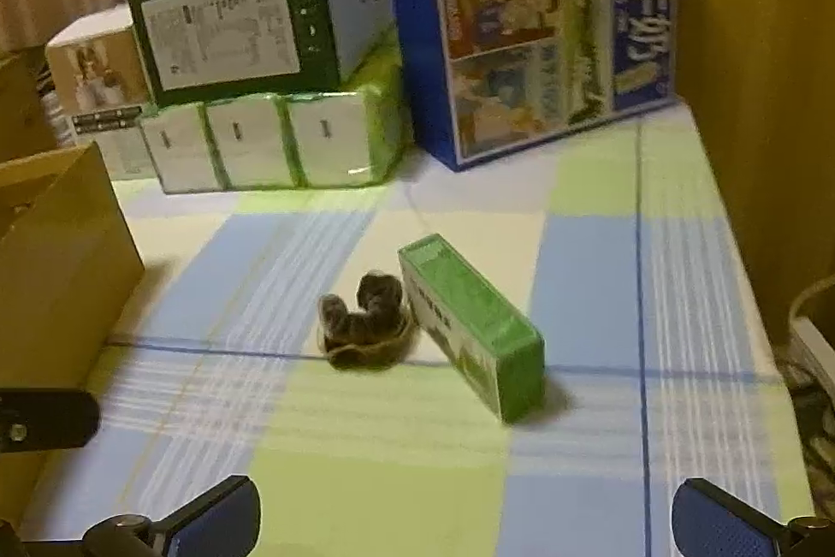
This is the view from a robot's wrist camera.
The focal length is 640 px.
Input: Which of the cardboard box at x=535, y=28 or the small green box at x=478, y=329 would leave less free room in a box after being packed?
Output: the cardboard box
Input: Which would take less wrapping paper to cover completely, the cardboard box at x=535, y=28 or the small green box at x=478, y=329?
Output: the small green box
